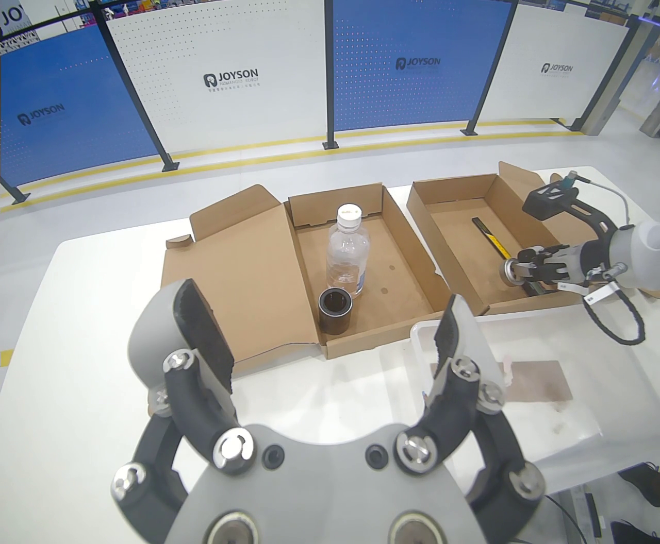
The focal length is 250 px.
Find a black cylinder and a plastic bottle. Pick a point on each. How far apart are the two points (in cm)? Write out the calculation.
Black cylinder: pixel (334, 310), depth ≈ 39.0 cm
Plastic bottle: pixel (347, 251), depth ≈ 33.8 cm
Offset across the image ≈ 8.8 cm
Depth offset = 39.0 - 33.8 = 5.2 cm
Straight-line distance = √(offset across the image² + depth offset²) = √(8.8² + 5.2²) = 10.2 cm
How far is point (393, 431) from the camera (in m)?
0.065
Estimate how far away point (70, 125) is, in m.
1.773
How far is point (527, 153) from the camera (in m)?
2.239
